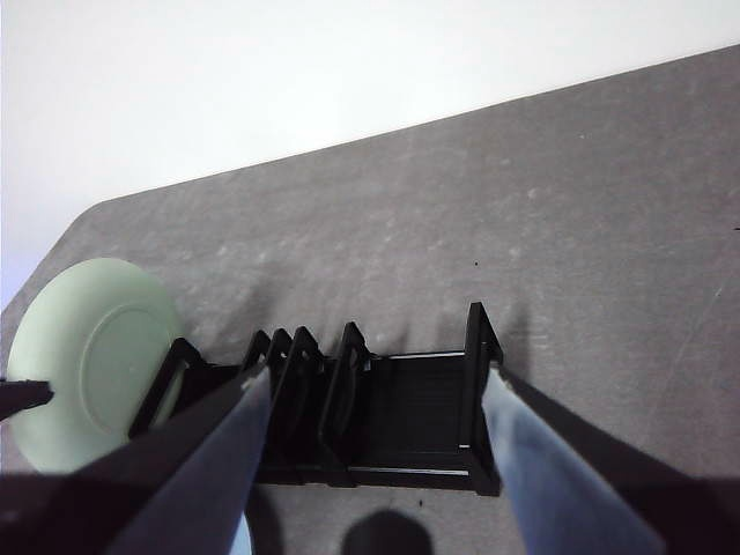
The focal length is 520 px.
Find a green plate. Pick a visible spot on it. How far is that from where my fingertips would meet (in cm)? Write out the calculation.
Where the fingertips would meet: pixel (378, 376), depth ≈ 13.4 cm
Green plate: pixel (96, 334), depth ≈ 41.7 cm
Forward = object depth − fingertip depth = 41.7 − 13.4 = 28.3 cm
Right of the fingertips ≈ -22.5 cm
Down from the fingertips ≈ 2.1 cm
Straight-line distance = √(forward² + right² + down²) = √(28.3² + (-22.5)² + 2.1²) = 36.2 cm
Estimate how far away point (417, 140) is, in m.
0.73
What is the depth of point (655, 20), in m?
0.61
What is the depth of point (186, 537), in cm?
8.3
